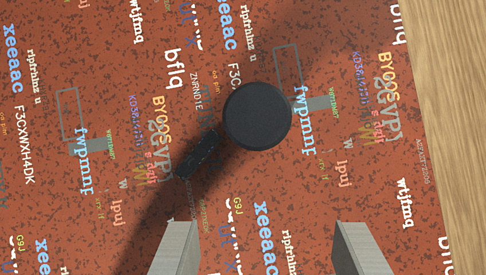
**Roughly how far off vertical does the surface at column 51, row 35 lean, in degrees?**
90

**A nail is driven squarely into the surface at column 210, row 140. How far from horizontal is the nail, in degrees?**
90

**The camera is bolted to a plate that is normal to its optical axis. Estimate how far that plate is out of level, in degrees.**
4

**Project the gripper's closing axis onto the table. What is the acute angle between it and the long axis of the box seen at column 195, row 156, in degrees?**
49

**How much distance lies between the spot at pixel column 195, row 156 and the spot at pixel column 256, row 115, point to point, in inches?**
5.0

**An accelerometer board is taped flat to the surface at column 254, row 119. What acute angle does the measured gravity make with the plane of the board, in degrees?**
90

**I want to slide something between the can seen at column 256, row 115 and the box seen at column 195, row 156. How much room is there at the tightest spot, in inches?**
0.6

